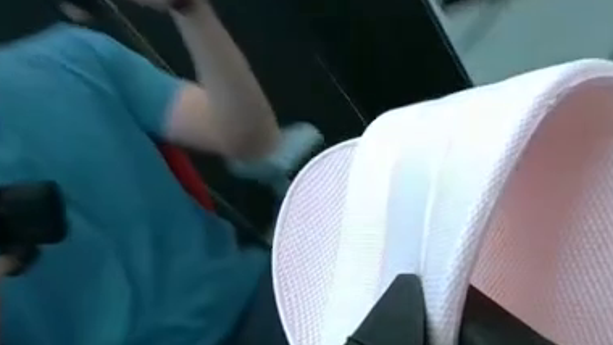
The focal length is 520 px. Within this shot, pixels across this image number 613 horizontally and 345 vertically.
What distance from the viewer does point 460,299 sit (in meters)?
0.083

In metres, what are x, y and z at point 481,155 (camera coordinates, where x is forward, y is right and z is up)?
(0.093, 0.032, 0.003)

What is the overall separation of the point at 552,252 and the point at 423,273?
70 mm

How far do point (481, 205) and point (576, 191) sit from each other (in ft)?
0.252

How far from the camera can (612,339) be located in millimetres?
138

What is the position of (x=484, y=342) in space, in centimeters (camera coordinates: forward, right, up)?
(6.9, 2.5, -2.4)

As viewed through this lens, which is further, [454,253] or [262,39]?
[262,39]

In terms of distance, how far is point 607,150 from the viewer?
5.43 inches

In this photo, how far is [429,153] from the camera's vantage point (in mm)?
120

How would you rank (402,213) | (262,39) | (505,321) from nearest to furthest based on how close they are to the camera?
(505,321) → (402,213) → (262,39)

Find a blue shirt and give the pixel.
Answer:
(104, 220)

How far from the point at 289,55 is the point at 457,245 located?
2133 mm

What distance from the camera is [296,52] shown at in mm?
2167

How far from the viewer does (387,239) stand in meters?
0.127

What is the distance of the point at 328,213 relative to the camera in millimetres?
181

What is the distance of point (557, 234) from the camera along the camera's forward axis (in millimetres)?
144

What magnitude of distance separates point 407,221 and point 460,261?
0.036 meters
